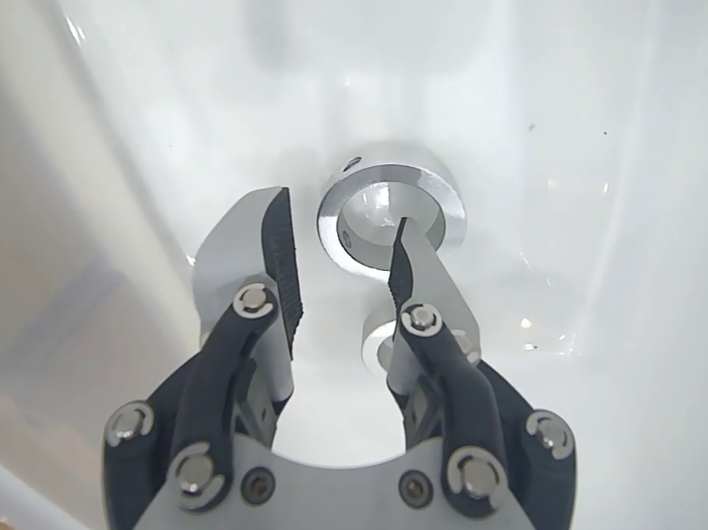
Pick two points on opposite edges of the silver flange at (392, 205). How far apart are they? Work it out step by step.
True size ≈ 4.9 cm
Endpoints: (320, 240), (452, 177)
Size in pixels = √((452 - 320)² + (240 - 177)²) = 146 px
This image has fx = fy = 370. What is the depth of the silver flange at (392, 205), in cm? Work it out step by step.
Depth = focal length × true size / size in pixels = 370 × 4.9 / 146 = 12.4 cm
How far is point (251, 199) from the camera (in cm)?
10.4
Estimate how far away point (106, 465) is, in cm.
6.5
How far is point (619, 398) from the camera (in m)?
0.19
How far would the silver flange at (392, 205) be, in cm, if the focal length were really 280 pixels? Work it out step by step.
Depth = focal length × true size / size in pixels = 280 × 4.9 / 146 = 9.4 cm
